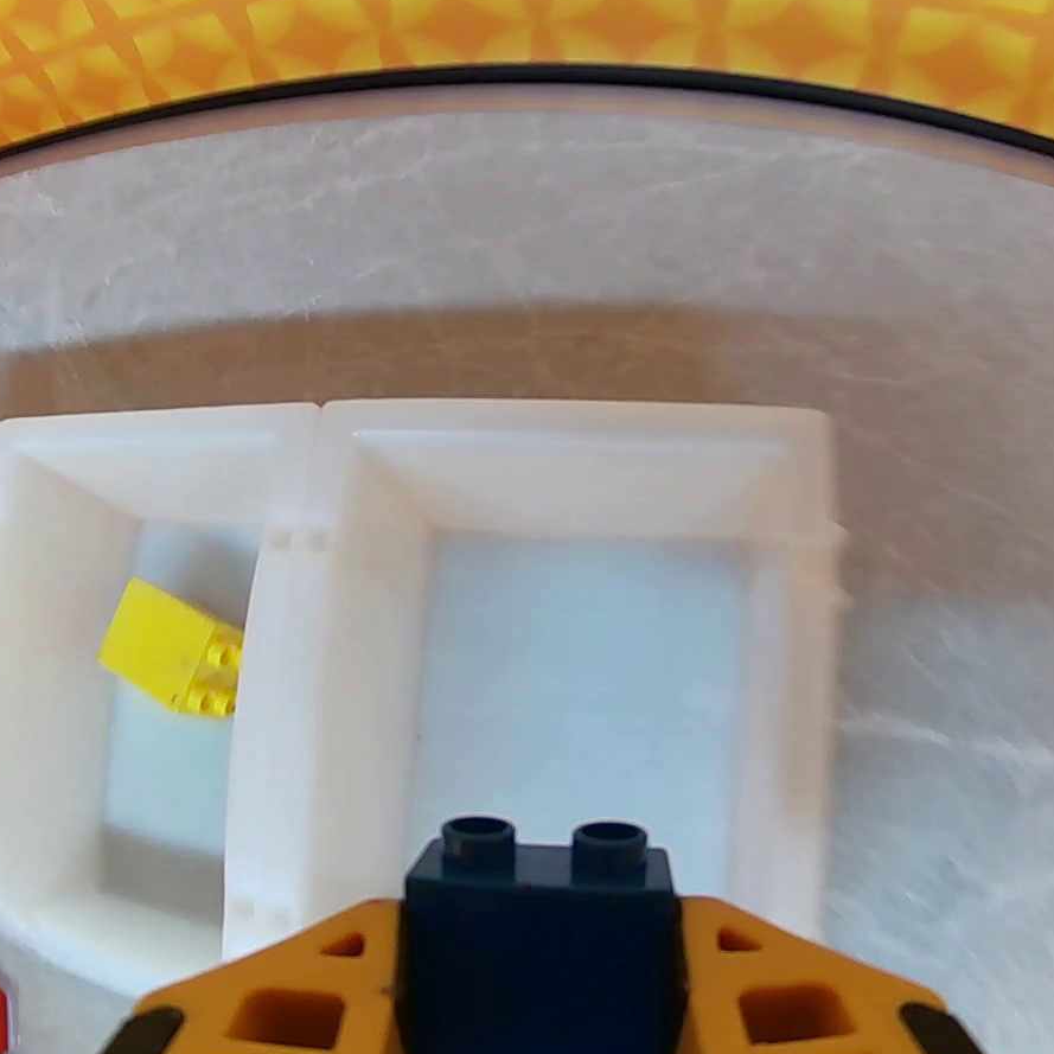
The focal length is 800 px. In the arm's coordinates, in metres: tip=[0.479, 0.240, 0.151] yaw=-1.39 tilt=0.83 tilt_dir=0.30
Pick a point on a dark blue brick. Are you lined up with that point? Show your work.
Dark blue brick: pixel (540, 874)
Spot straight below the gripper: (539, 916)
Offset right in the image ≈ 0.000 m
Offset up in the image ≈ 0.006 m
Image right, in the arm's axes = (cos(yaw), sin(yaw)) = (cos(-1.39), sin(-1.39)) = (0.180, -0.984)
Image up, in the arm's axes = (-sin(yaw), cos(yaw)) = (0.984, 0.180)
Move = offset right × image right + offset up × image up = 0.000 × (0.180, -0.984) + 0.006 × (0.984, 0.180) = (0.006, 0.001) m
New position = tip + move = (0.479, 0.240) + (0.006, 0.001) = (0.485, 0.241) m
Distance to move = √(0.006² + 0.001²) = 0.006 m
Lined up (within 0.02 m)? 0.006 < 0.02, so yes
